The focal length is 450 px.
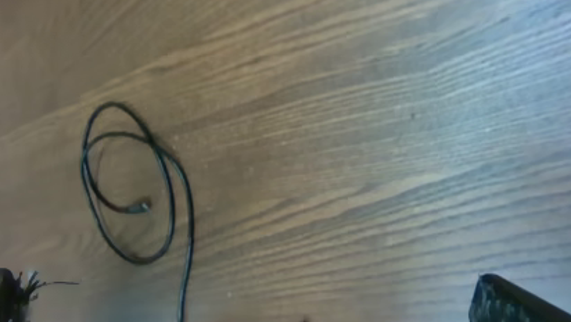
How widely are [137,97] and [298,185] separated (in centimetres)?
21.6

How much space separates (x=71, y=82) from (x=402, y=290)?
17.63 inches

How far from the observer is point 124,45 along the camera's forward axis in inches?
18.95

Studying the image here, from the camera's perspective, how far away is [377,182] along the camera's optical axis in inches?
13.71

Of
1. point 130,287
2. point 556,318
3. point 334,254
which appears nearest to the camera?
point 556,318

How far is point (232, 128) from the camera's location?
1.362 ft

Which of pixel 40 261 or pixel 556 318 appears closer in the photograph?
pixel 556 318

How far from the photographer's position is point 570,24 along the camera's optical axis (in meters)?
0.272

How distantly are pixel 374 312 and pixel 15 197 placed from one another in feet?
1.803

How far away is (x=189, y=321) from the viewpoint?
47.5cm

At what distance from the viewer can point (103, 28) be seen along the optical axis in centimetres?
49.7

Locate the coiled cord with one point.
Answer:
[191,215]

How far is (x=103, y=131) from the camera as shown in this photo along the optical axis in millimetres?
516

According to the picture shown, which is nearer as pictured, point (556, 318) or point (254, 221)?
point (556, 318)

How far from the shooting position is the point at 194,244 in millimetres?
457

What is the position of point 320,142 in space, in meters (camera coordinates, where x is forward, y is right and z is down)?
(0.369, 0.028, -0.016)

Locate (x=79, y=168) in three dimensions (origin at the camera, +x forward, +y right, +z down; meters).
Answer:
(0.550, -0.259, 0.010)

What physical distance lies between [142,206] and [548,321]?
452 mm
